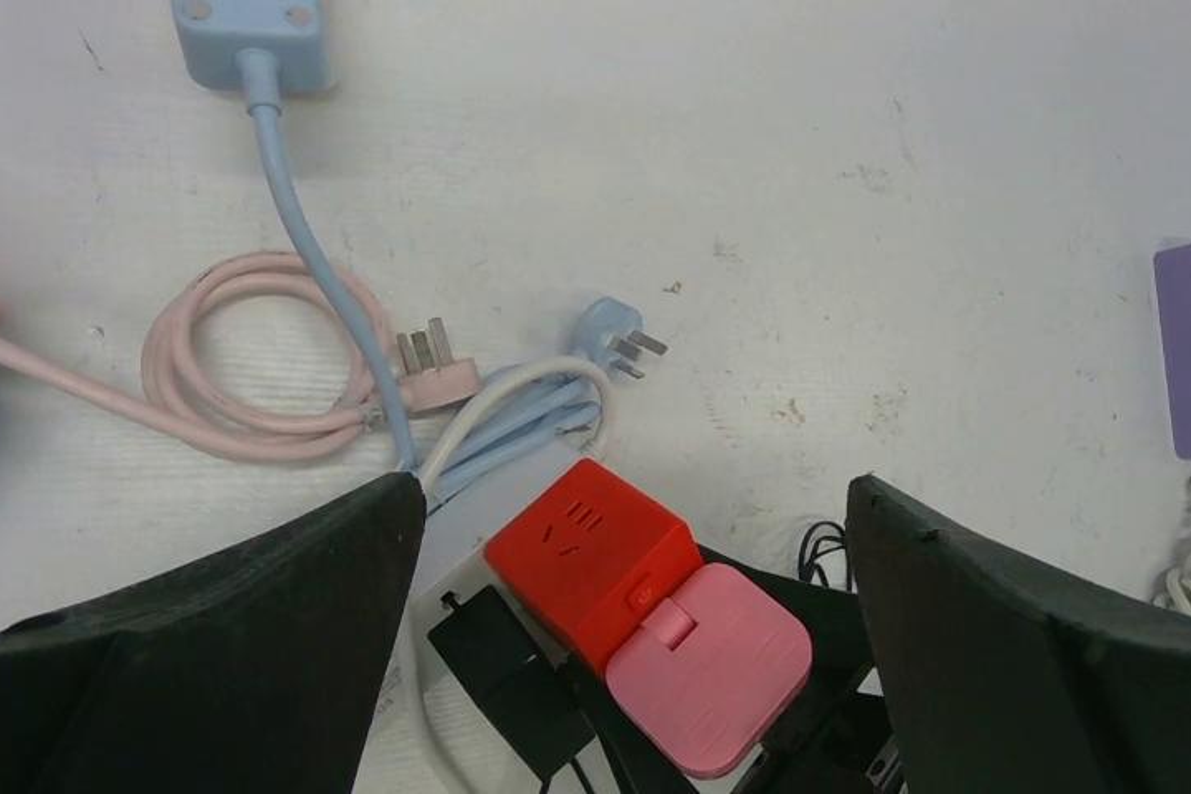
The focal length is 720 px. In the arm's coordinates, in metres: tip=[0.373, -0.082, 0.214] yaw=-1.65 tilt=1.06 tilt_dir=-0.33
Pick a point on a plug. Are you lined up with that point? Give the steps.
Plug: pixel (614, 343)
Spot straight below the gripper: (482, 490)
Offset right in the image ≈ 0.055 m
Offset up in the image ≈ 0.069 m
Image right, in the arm's axes = (cos(yaw), sin(yaw)) = (cos(-1.65), sin(-1.65)) = (-0.079, -0.997)
Image up, in the arm's axes = (-sin(yaw), cos(yaw)) = (0.997, -0.079)
Move = offset right × image right + offset up × image up = 0.055 × (-0.079, -0.997) + 0.069 × (0.997, -0.079) = (0.064, -0.060) m
Goal = tip + move = (0.373, -0.082) + (0.064, -0.060) = (0.437, -0.142) m
Length of the move = √(0.064² + (-0.060)²) = 0.088 m
Lined up (within 0.02 m)? 0.088 ≥ 0.02, so no
